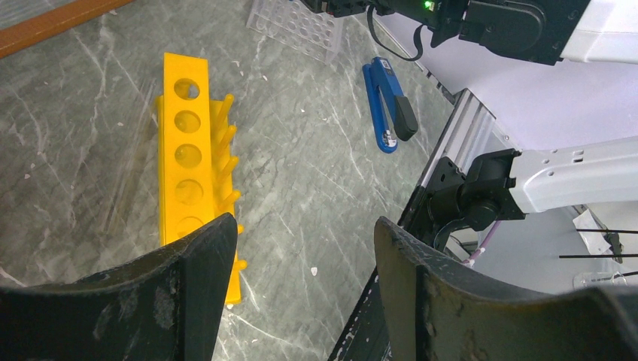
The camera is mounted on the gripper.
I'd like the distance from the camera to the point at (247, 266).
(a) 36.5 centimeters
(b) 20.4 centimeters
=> (a) 36.5 centimeters
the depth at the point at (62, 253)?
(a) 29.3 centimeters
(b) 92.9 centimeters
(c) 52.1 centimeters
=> (a) 29.3 centimeters
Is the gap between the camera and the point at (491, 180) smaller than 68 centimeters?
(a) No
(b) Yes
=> (b) Yes
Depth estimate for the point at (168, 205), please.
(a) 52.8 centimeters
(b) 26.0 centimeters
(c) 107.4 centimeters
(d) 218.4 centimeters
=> (b) 26.0 centimeters
